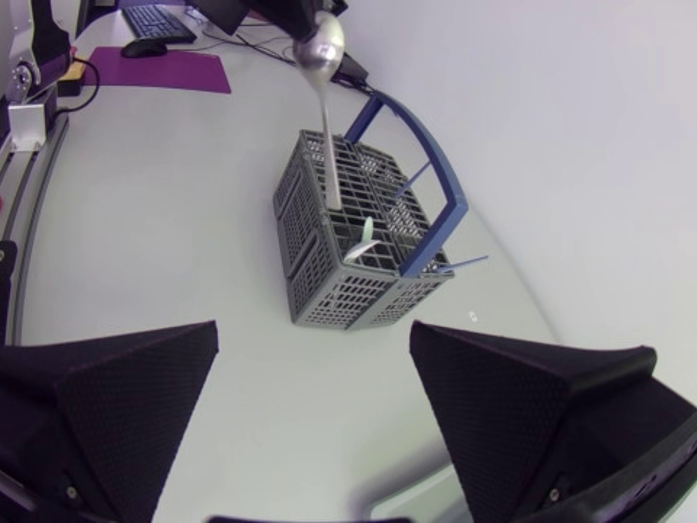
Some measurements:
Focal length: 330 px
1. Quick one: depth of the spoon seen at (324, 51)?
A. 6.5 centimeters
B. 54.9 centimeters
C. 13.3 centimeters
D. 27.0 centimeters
C
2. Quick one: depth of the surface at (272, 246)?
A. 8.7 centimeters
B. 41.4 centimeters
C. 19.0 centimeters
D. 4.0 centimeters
B
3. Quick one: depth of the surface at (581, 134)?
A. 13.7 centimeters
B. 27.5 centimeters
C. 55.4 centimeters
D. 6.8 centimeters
C
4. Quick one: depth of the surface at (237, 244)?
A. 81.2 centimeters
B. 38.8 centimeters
B
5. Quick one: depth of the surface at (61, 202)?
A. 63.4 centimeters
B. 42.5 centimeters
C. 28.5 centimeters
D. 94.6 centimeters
C
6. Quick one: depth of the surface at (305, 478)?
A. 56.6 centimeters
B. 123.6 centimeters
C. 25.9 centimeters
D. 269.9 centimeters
C
